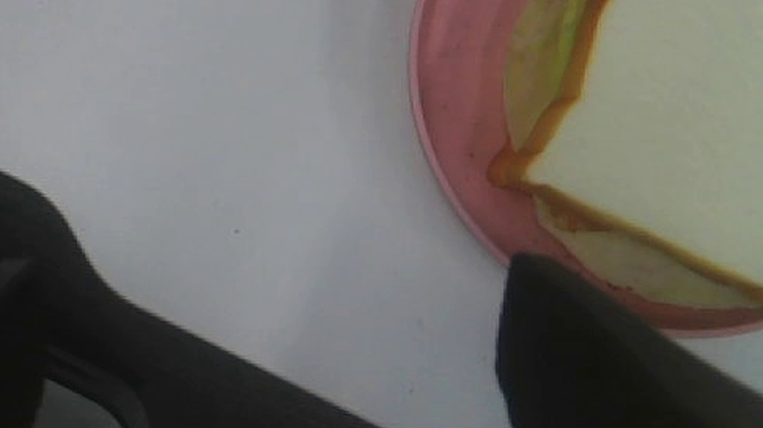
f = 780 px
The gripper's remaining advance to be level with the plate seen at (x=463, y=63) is 8.6 in.
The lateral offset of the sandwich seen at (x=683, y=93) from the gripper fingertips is 6.0 in right.
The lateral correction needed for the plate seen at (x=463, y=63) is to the right.
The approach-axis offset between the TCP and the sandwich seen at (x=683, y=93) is 6.6 in.
